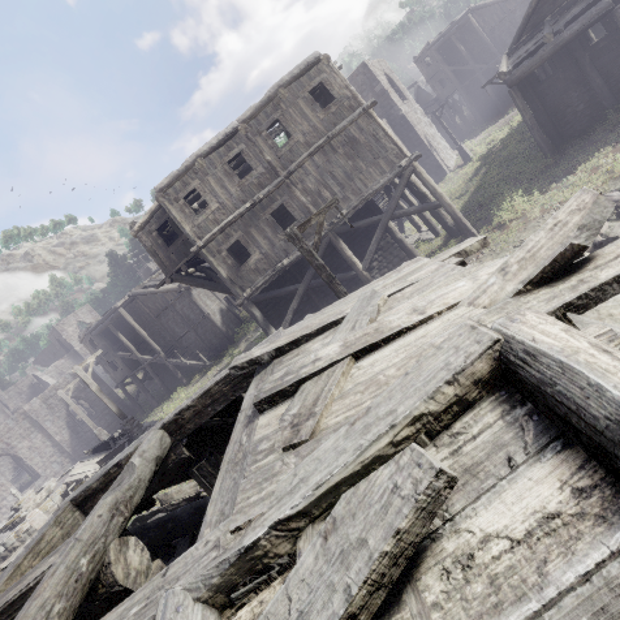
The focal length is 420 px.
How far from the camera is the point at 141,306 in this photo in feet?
129

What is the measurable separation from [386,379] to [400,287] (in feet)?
7.95

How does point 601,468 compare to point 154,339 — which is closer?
point 601,468

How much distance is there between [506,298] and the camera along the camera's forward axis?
3.15m

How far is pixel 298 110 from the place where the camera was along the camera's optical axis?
16617 mm

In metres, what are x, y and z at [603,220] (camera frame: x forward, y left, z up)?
(2.89, -2.13, 0.65)

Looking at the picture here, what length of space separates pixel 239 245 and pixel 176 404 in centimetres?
1375

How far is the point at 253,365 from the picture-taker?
211 inches

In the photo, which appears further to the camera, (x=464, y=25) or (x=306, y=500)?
(x=464, y=25)

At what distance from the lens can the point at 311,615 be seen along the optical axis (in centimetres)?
169

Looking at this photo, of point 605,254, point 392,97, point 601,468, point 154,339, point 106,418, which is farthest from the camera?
point 106,418

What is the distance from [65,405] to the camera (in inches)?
1671

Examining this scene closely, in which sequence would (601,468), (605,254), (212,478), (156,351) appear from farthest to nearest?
(156,351)
(212,478)
(605,254)
(601,468)

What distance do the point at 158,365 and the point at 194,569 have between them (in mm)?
42077

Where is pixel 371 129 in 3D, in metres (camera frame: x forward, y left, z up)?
(16.82, -2.60, 7.62)

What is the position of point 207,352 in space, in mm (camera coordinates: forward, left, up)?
(38986, 9297, -3687)

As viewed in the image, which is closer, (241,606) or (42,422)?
(241,606)

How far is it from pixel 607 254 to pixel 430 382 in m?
1.92

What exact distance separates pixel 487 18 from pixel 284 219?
35736mm

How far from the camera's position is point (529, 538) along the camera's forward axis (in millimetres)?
1507

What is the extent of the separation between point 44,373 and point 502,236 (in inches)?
2670

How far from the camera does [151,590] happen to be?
8.44 feet

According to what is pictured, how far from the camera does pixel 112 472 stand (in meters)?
7.25
